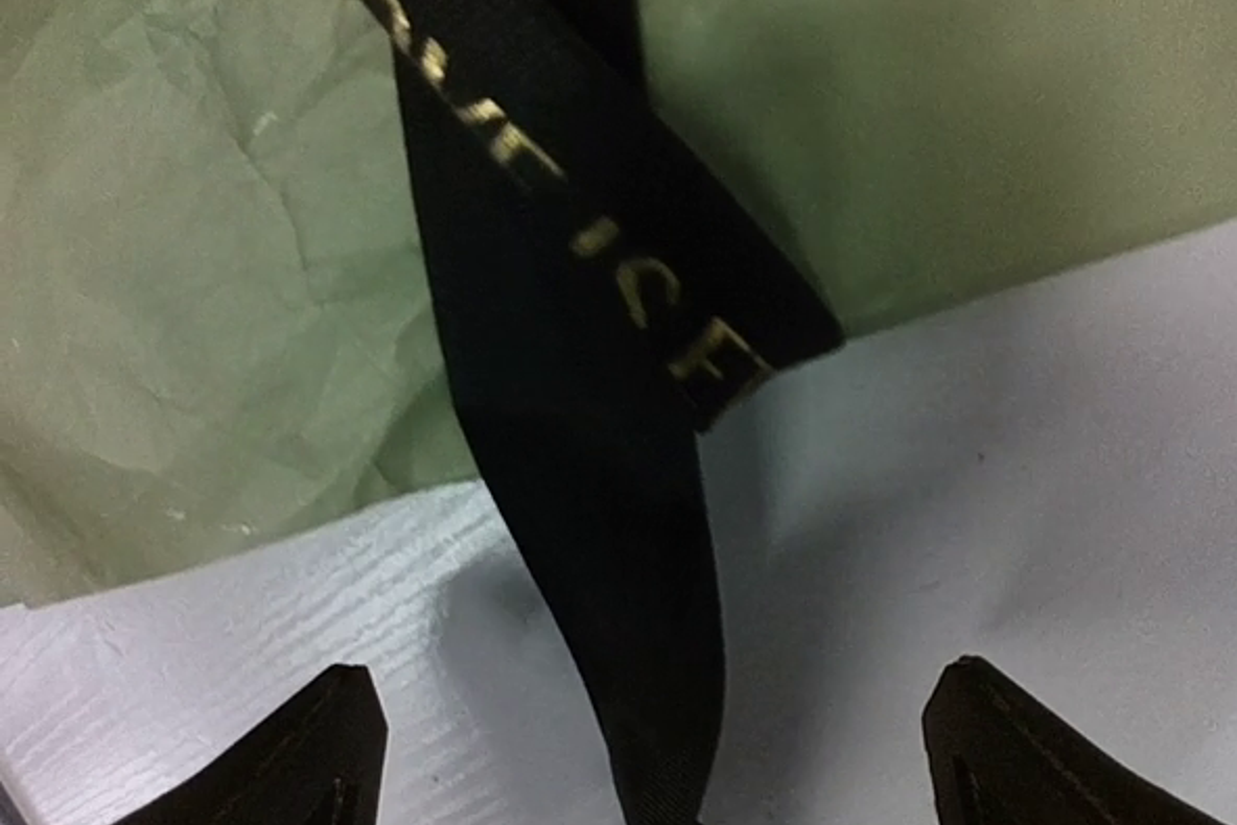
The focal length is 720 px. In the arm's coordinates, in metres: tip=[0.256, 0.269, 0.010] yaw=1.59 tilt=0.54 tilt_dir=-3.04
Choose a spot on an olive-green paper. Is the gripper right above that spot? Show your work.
Olive-green paper: pixel (972, 69)
Where the gripper would land: (669, 707)
Gap right in the image: about 0.035 m
Gap up in the image: about 0.078 m
Image right, in the arm's axes = (cos(yaw), sin(yaw)) = (cos(1.59), sin(1.59)) = (-0.019, 1.000)
Image up, in the arm's axes = (-sin(yaw), cos(yaw)) = (-1.000, -0.019)
Move = gap right * image right + gap up * image up = 0.035 * (-0.019, 1.000) + 0.078 * (-1.000, -0.019) = (-0.079, 0.034) m
Goal = tip + move = (0.256, 0.269) + (-0.079, 0.034) = (0.177, 0.303) m
Length of the move = sqrt((-0.079)^2 + 0.034^2) = 0.086 m
Lined up (within 0.02 m)? 0.086 >= 0.02, so no
